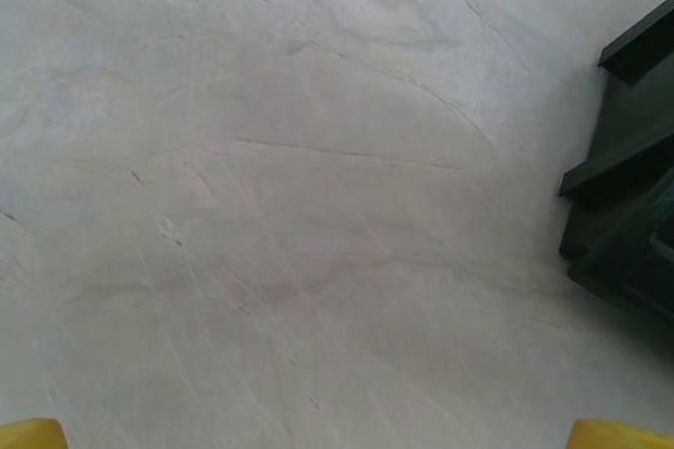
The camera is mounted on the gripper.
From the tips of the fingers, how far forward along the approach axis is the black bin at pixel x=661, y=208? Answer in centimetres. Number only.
8.8
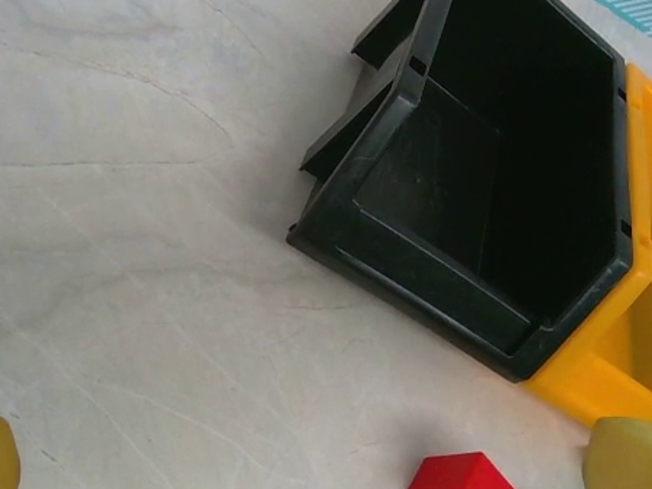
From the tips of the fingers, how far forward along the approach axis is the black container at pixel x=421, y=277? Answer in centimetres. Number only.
12.2
